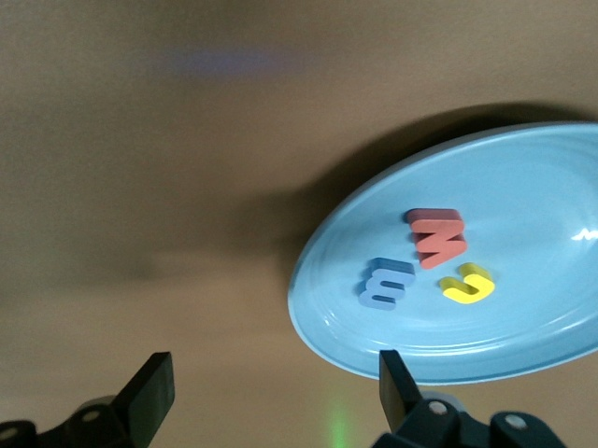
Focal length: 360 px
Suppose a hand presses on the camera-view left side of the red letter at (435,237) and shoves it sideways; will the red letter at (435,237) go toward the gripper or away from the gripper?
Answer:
Away from the gripper.
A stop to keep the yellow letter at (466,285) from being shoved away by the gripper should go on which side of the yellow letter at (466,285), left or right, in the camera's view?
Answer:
Right.
